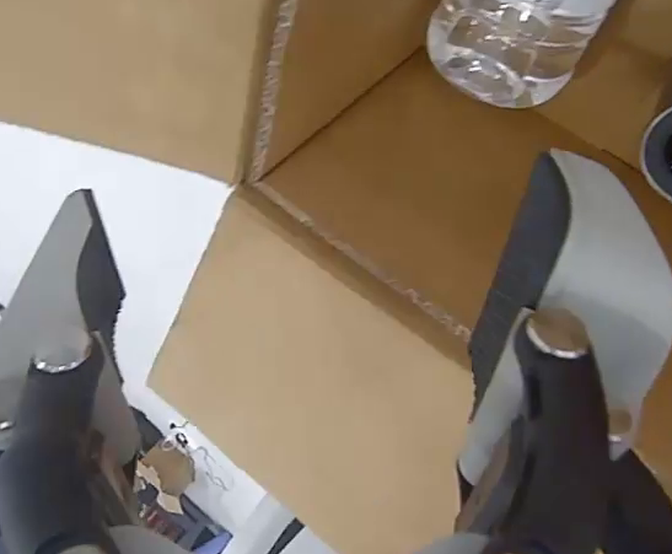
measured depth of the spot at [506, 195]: 26.7 cm
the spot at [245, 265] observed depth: 25.0 cm
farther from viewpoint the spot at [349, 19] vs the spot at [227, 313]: the spot at [227, 313]
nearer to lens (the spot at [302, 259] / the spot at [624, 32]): the spot at [302, 259]
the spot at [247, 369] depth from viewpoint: 26.9 cm
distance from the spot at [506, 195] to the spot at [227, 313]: 13.2 cm
